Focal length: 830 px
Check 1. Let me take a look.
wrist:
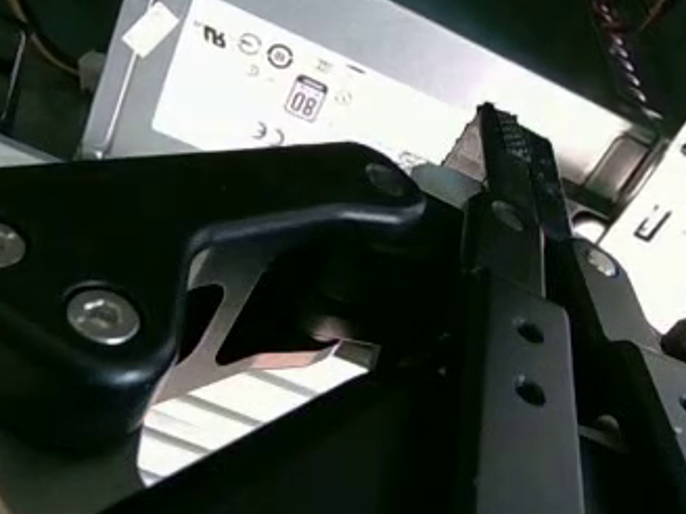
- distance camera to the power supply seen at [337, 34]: 8 inches
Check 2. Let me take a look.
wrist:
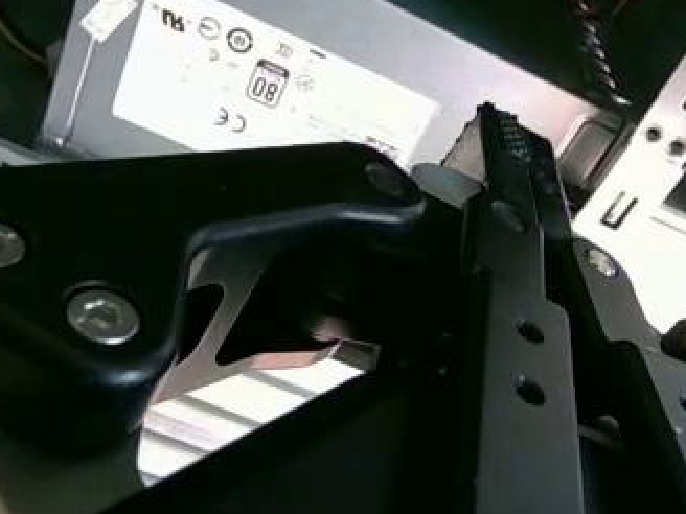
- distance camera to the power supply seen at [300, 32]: 8 inches
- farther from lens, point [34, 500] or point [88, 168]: point [88, 168]
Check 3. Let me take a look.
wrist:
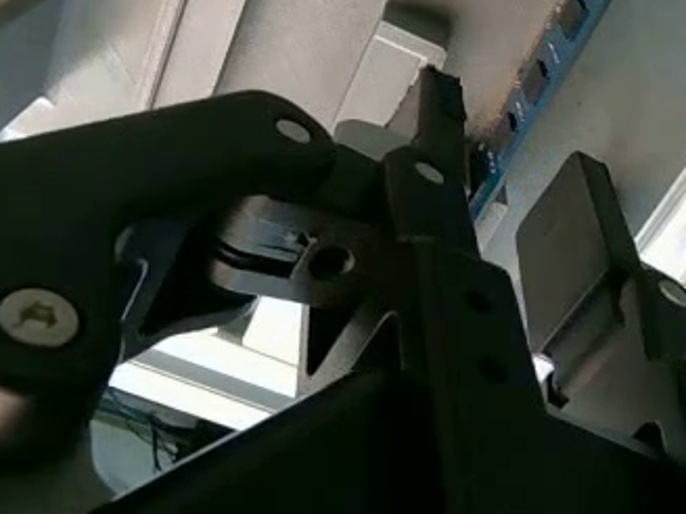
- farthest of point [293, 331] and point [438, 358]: point [293, 331]
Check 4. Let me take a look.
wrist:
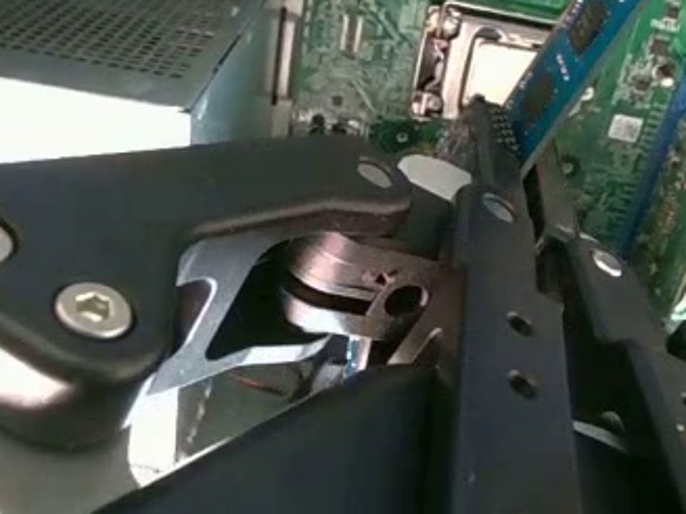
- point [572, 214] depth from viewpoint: 5 inches
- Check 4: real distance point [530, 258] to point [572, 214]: 1 inch
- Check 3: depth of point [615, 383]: 5 inches
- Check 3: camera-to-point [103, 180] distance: 4 inches
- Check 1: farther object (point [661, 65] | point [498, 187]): point [661, 65]
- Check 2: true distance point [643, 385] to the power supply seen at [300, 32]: 6 inches
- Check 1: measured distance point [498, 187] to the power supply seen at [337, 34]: 4 inches
